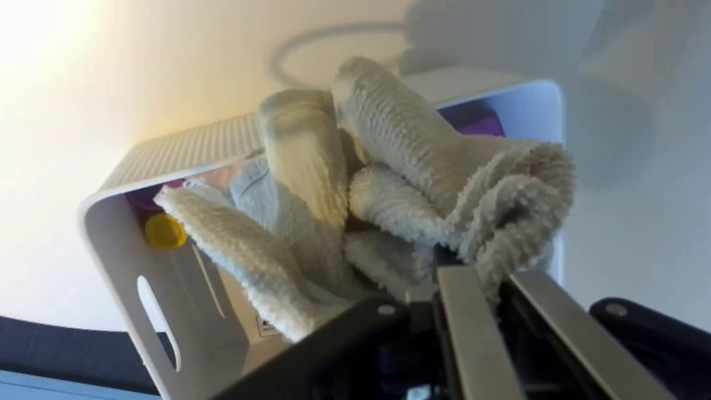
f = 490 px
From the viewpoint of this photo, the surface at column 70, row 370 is 62.0 inches away.
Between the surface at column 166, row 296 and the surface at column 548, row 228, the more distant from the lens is the surface at column 166, row 296.
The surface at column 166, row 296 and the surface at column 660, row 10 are 24.4 inches apart.
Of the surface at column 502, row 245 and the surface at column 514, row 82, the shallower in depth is the surface at column 502, row 245.
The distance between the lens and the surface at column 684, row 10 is 22.3 inches.
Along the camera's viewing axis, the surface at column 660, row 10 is 22.0 inches out.
